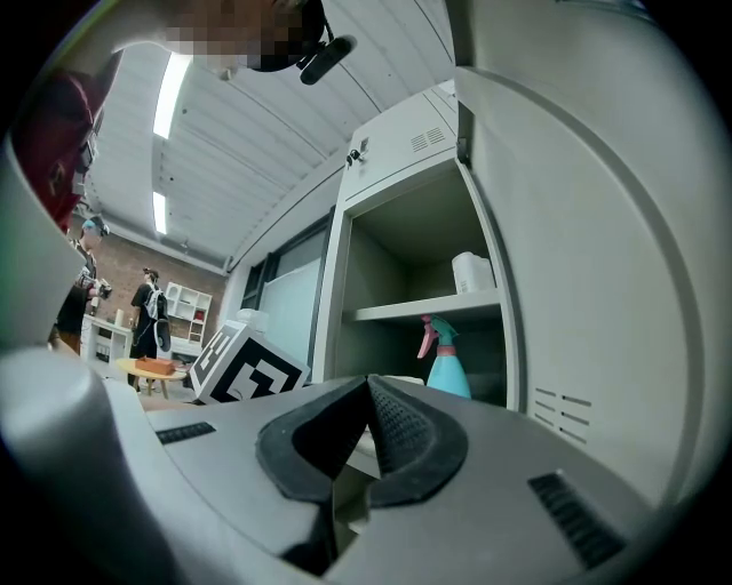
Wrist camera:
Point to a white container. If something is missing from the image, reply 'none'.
(471,271)
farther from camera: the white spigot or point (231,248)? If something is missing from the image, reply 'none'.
none
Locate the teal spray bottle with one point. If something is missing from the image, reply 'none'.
(447,369)
